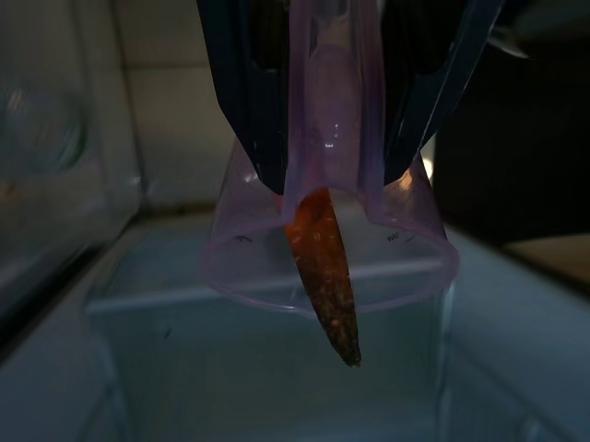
Which one is farther, camera-wise: the spot at pixel (366,173) or the spot at pixel (323,235)? Use a full sentence. Given the spot at pixel (366,173) and the spot at pixel (323,235), the farther one from the lens is the spot at pixel (323,235).
Find the real distance, not the image one, between the spot at pixel (113,280) and the spot at pixel (269,186). A rough figure will do. Use a full sentence. Measured in 3D, the distance from the spot at pixel (113,280) to the spot at pixel (269,186) is 441 millimetres.
Of the spot at pixel (269,186) and the spot at pixel (96,379), is the latter farther from the camera? Answer yes or no. yes
closer one? the spot at pixel (247,23) / the spot at pixel (475,377)
Use a full sentence. Of the spot at pixel (247,23) and the spot at pixel (475,377), the camera is closer to the spot at pixel (247,23).
